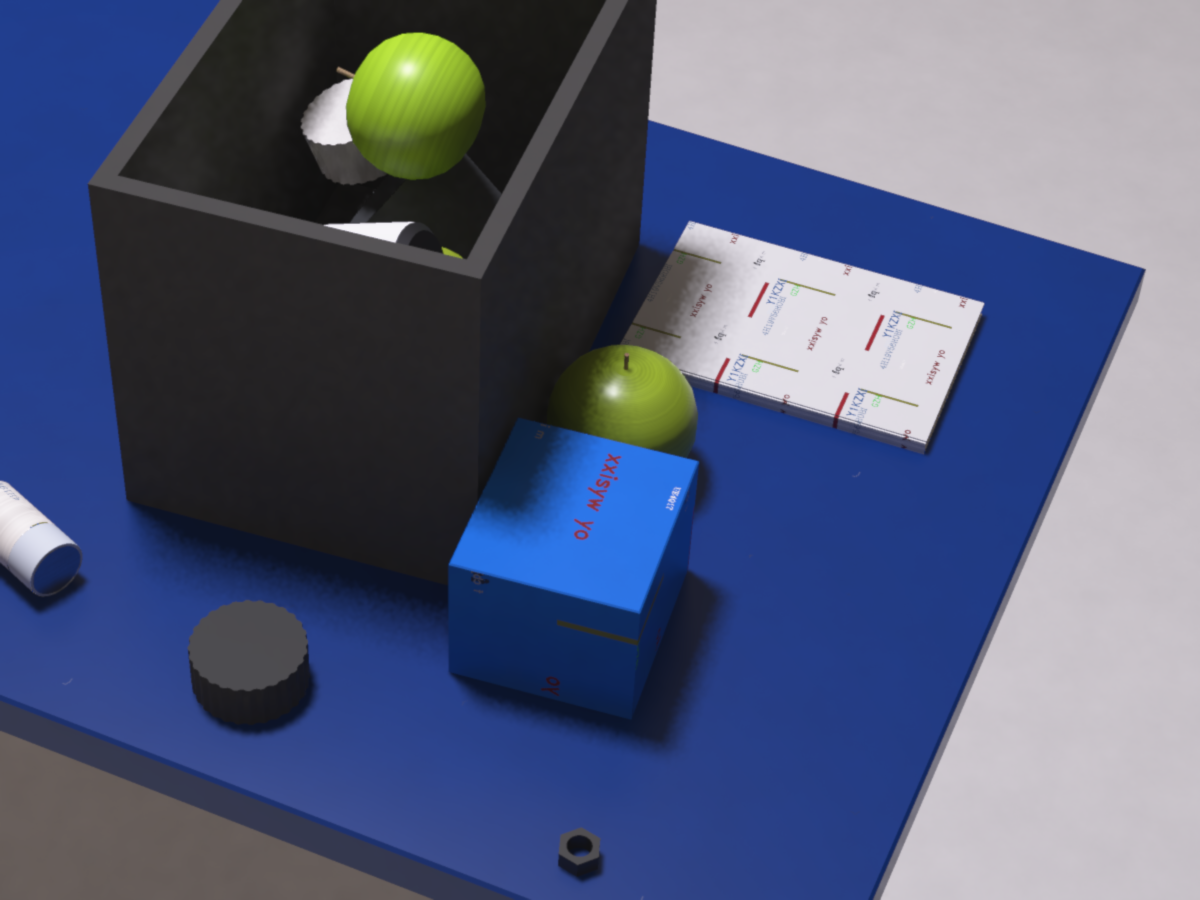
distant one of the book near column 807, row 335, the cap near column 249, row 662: the book
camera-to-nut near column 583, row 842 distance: 1.26 metres
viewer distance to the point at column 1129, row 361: 2.85 metres
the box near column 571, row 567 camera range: 1.28 metres
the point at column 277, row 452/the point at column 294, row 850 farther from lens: the point at column 294, row 850
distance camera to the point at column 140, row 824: 2.36 metres
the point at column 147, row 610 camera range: 1.36 metres
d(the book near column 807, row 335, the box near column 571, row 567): 0.30 metres
